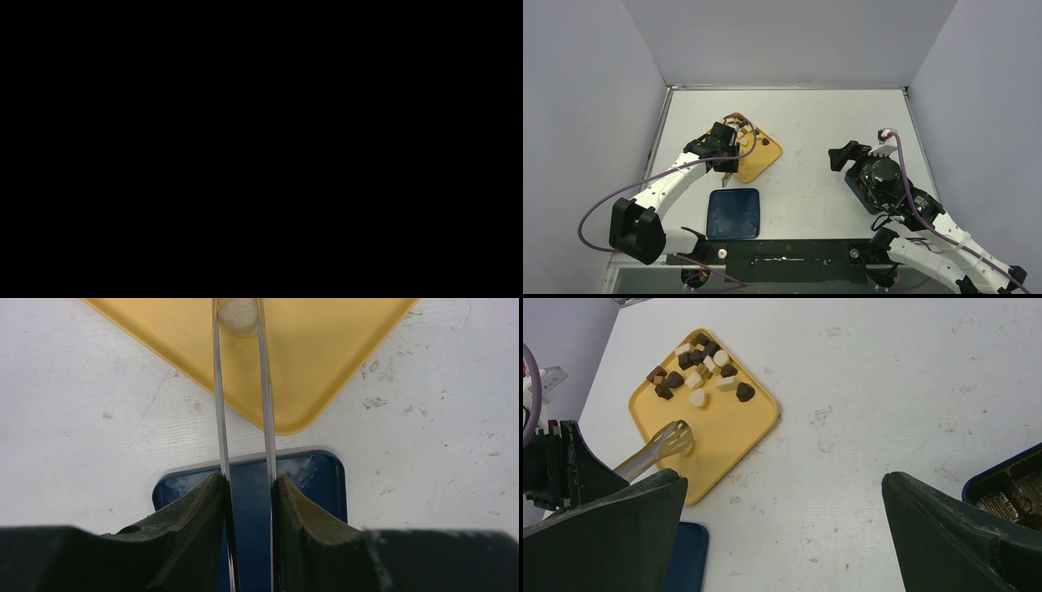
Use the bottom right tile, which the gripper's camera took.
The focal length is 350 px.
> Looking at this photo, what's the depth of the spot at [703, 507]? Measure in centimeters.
52.5 cm.
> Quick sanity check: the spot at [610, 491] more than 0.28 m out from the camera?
Yep.
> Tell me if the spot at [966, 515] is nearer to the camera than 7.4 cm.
Nope.
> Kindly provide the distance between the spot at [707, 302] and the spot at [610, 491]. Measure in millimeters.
456 mm.
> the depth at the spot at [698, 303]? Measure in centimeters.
72.7 cm.
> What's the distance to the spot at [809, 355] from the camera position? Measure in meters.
0.537 m.
